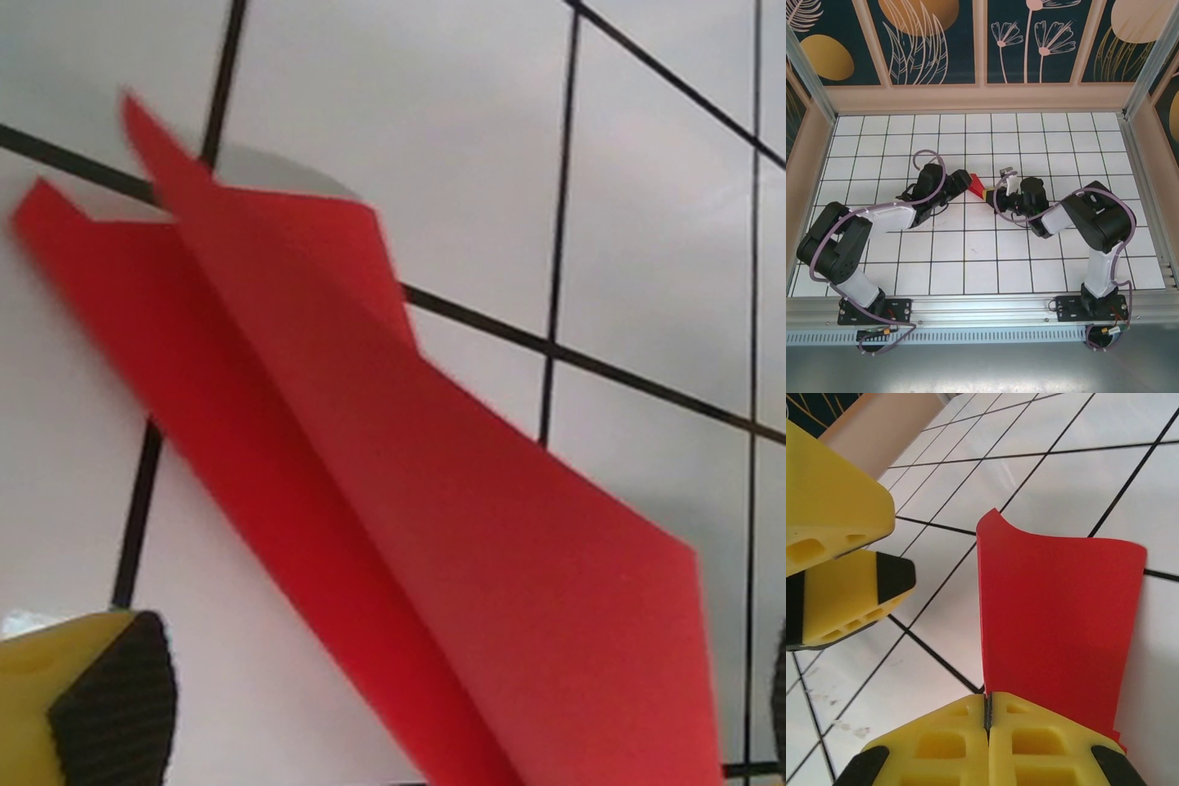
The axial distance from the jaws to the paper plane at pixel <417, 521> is 5cm.
